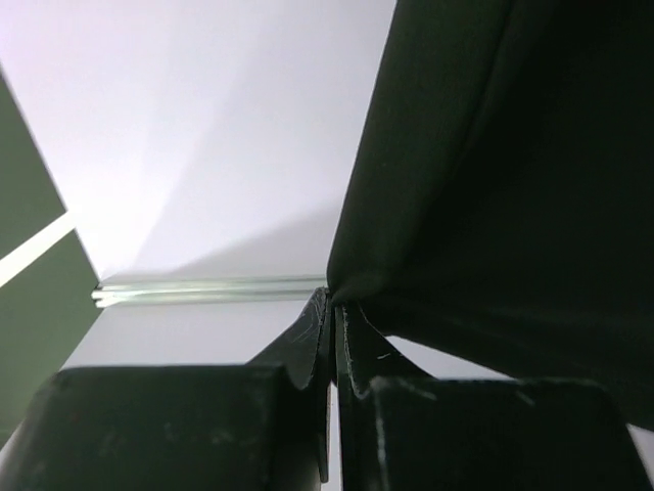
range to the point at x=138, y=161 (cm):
56.4
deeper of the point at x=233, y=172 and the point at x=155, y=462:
point at x=233, y=172
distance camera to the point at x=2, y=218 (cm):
63.1
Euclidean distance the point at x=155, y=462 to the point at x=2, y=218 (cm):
79.3
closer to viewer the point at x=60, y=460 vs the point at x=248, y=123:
point at x=60, y=460
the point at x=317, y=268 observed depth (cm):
66.7
